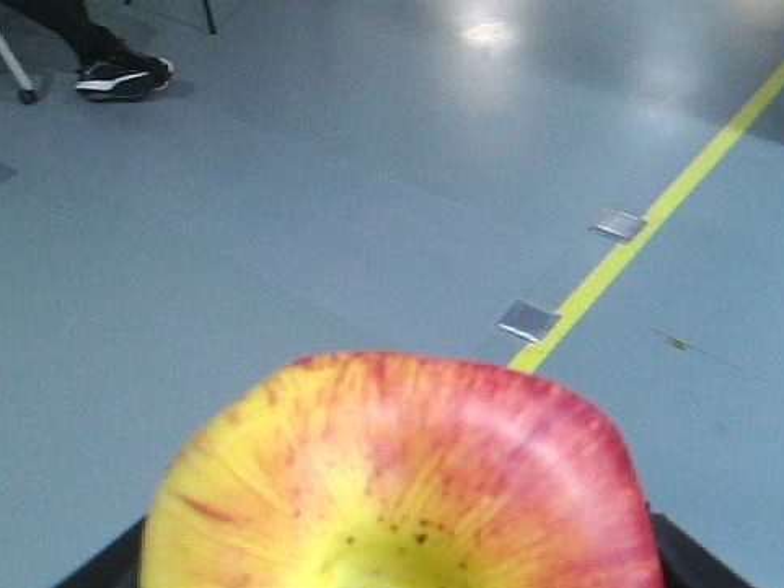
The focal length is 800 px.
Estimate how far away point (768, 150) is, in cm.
227.0
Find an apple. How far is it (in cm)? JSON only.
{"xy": [403, 569], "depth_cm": 9.8}
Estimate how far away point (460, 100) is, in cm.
254.9
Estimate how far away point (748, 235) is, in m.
2.016
